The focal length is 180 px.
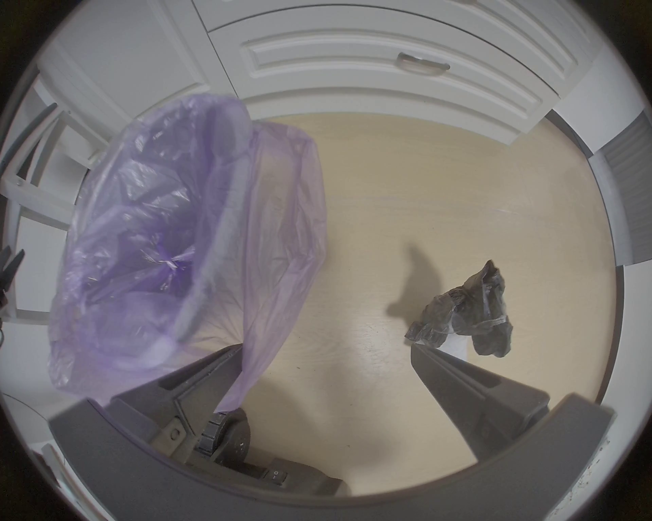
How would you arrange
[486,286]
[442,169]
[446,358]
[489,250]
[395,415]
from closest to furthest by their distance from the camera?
[446,358], [486,286], [395,415], [489,250], [442,169]

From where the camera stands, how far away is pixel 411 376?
0.888ft

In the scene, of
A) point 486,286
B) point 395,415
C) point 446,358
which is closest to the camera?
point 446,358

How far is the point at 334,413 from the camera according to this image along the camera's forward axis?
266 mm

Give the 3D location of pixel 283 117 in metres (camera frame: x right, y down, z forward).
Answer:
(-0.109, -0.367, 0.367)

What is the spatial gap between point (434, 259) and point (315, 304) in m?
0.23

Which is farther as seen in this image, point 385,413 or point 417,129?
point 417,129

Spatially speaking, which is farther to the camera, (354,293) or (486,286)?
(354,293)

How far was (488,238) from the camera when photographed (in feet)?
0.99

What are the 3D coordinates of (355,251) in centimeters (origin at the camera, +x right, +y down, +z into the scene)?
(5.3, -1.7, 31.1)

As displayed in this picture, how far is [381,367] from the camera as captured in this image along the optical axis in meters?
0.28

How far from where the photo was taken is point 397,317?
0.29 m

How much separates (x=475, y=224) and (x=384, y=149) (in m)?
0.26

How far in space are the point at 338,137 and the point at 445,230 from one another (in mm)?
307

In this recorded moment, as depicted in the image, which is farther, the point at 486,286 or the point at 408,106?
the point at 408,106

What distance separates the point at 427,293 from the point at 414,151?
1.031 ft

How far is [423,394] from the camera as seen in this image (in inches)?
10.35

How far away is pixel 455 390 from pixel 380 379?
27.9 cm

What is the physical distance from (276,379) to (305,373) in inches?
2.29

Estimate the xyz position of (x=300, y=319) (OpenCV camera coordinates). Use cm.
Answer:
(-4.6, 10.1, 29.8)

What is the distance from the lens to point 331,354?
0.28 m

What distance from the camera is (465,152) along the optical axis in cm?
33.6

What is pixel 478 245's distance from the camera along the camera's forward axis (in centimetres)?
30.0
